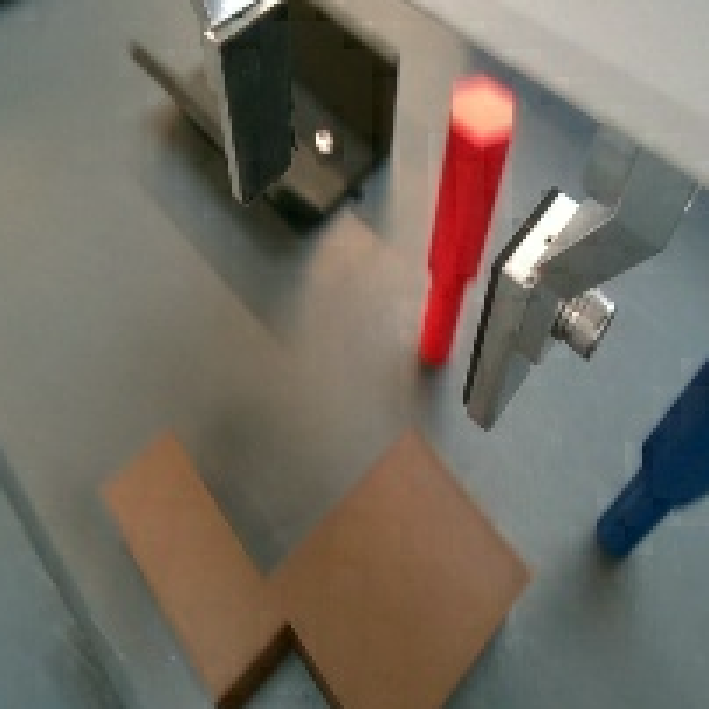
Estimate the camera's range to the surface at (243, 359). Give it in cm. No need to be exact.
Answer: approx. 26 centimeters
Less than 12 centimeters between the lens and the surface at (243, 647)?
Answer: no
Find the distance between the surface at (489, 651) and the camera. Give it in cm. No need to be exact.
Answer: approx. 20 centimeters
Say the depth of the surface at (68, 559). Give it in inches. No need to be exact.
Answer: approx. 8 inches
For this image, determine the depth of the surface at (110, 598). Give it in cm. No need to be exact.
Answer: approx. 21 centimeters
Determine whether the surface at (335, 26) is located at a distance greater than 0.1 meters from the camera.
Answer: yes
